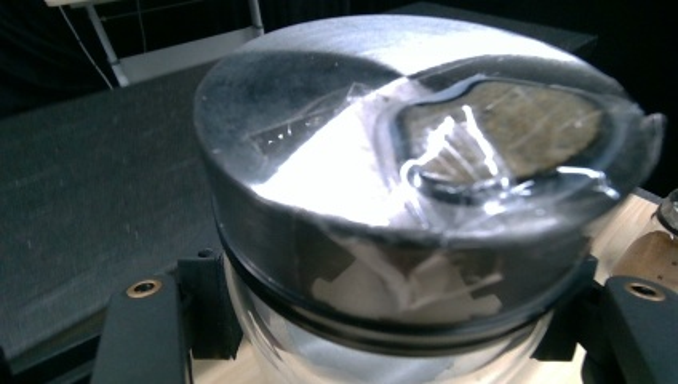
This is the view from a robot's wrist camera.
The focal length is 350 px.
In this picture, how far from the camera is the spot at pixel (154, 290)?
68 millimetres
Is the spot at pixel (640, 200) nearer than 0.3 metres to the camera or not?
no
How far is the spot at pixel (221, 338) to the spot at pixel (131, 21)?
1968 millimetres
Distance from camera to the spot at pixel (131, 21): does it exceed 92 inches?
no
